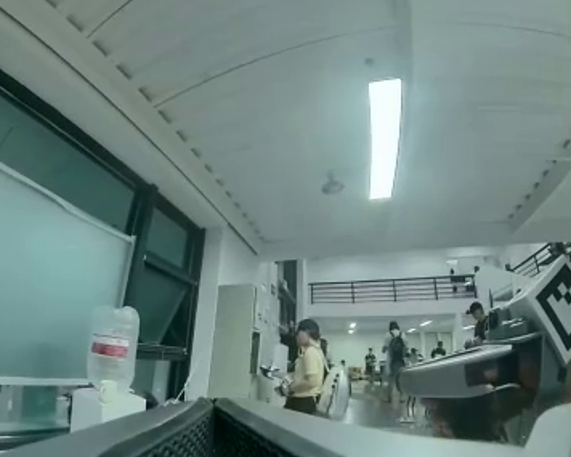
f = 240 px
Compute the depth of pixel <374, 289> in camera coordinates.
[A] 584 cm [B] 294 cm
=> A
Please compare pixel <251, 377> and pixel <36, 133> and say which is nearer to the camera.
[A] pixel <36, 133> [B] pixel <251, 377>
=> A
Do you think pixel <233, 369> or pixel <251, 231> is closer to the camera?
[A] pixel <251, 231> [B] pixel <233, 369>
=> B
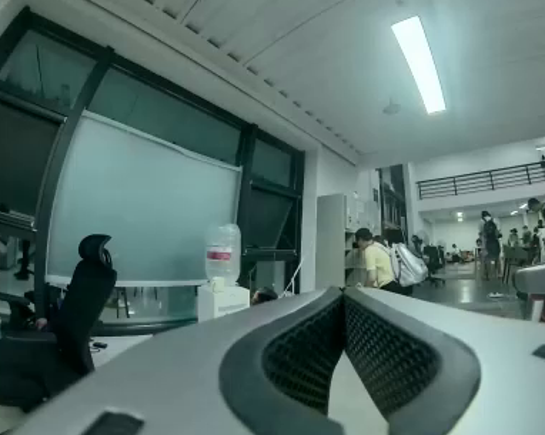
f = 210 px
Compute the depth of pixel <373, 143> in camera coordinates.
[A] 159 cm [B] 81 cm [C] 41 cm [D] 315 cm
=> D
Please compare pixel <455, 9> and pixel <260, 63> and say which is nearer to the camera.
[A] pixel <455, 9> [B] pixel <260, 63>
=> A
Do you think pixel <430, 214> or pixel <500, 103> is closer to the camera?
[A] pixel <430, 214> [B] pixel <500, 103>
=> B
